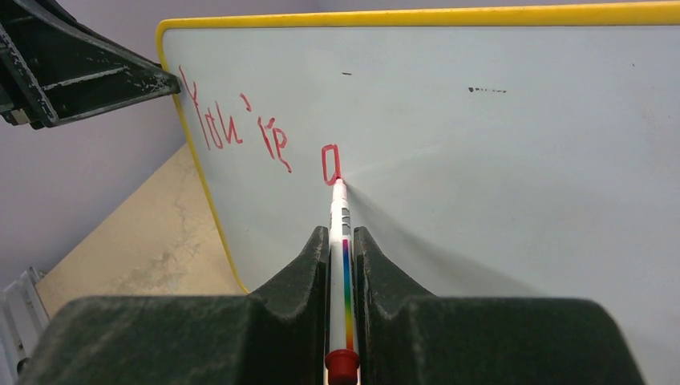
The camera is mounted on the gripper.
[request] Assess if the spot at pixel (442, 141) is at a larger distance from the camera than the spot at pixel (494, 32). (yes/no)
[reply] Yes
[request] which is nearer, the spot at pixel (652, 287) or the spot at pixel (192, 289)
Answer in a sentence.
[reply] Out of the spot at pixel (652, 287) and the spot at pixel (192, 289), closest to the camera is the spot at pixel (652, 287).
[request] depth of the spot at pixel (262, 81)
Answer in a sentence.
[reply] The z-distance from the camera to the spot at pixel (262, 81) is 214 mm.
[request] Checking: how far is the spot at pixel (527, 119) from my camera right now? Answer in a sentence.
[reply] The camera depth at the spot at pixel (527, 119) is 136 mm.
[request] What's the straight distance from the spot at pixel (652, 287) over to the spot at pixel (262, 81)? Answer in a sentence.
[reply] Going straight from the spot at pixel (652, 287) to the spot at pixel (262, 81) covers 218 mm.
